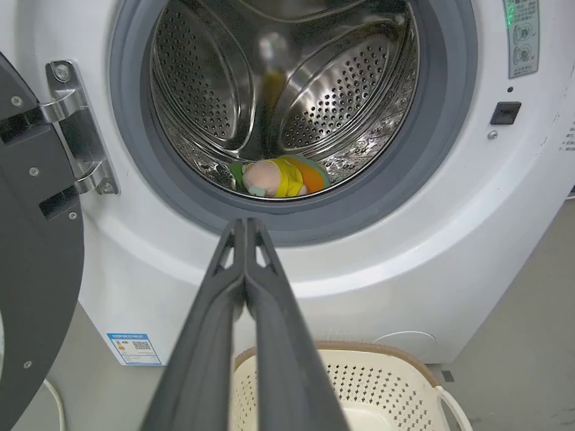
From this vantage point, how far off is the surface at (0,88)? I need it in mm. 195
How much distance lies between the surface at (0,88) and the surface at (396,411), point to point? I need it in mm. 634
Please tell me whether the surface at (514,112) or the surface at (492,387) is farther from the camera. surface at (492,387)
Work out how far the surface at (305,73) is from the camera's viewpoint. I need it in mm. 647
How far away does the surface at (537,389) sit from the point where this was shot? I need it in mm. 575
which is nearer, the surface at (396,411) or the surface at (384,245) surface at (384,245)
